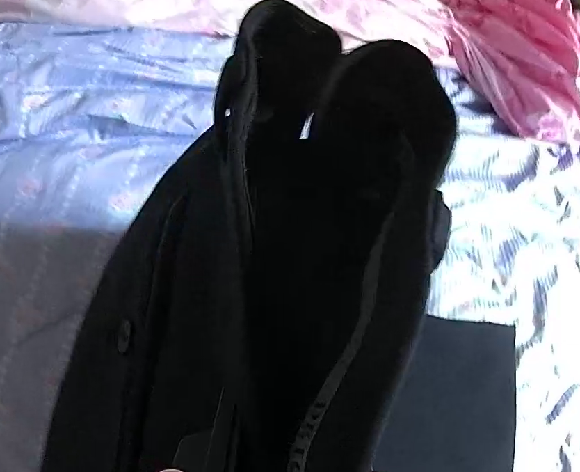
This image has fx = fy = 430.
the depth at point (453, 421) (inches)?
13.8
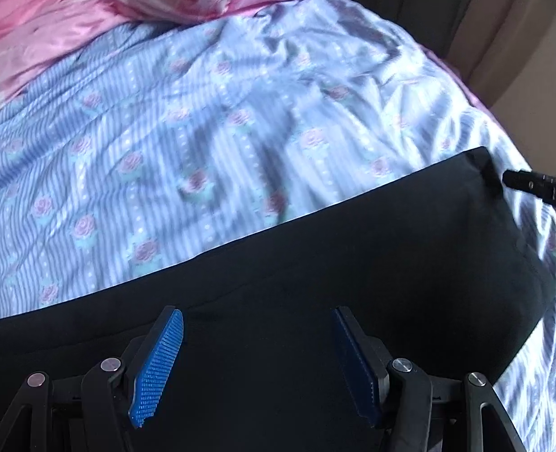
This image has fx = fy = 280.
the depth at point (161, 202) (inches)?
7.8
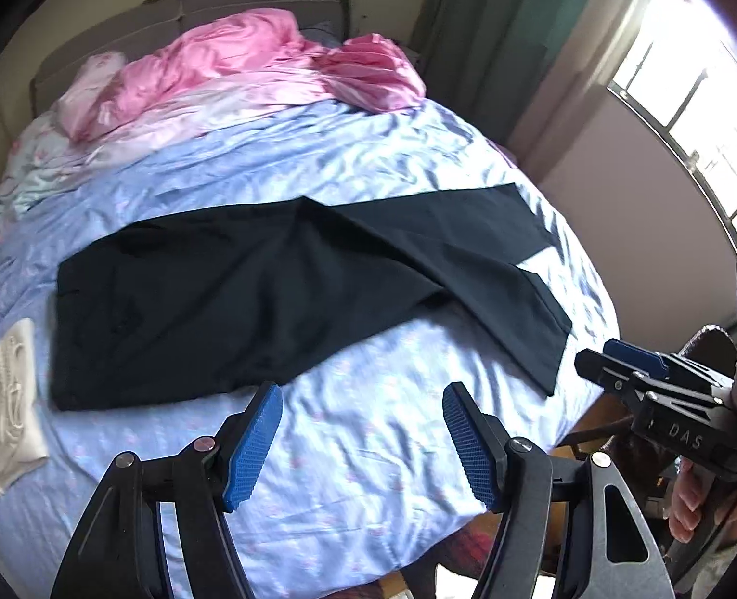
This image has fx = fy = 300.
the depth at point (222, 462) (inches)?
2.7
